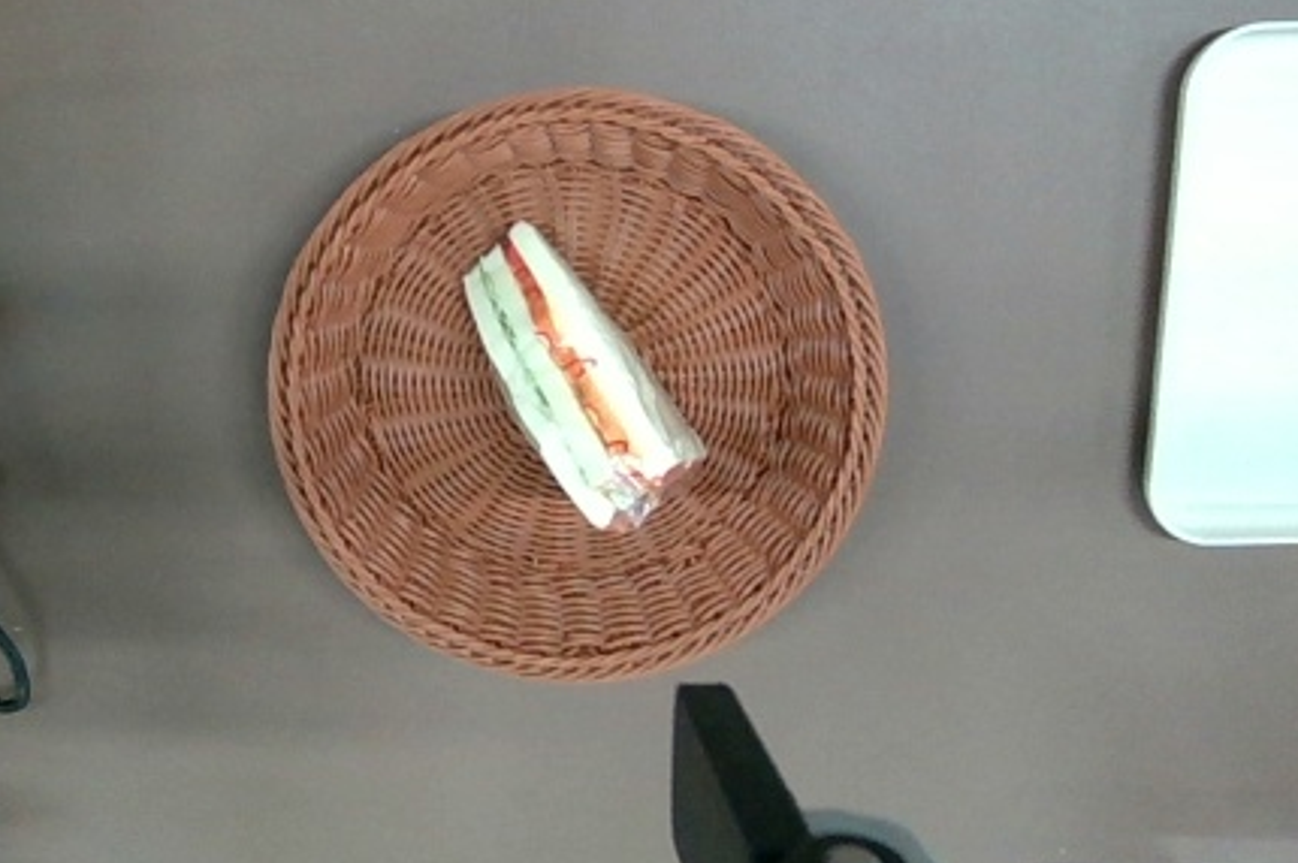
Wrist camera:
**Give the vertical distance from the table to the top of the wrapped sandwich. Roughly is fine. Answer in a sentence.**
It reaches 13 cm.

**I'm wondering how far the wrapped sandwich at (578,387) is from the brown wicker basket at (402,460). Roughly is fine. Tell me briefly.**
Roughly 14 cm.

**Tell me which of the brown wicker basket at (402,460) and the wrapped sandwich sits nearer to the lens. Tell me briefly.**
Closer: the wrapped sandwich

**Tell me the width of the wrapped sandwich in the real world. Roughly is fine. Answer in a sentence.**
I'd put it at 6 cm.

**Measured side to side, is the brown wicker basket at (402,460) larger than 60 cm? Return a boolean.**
False

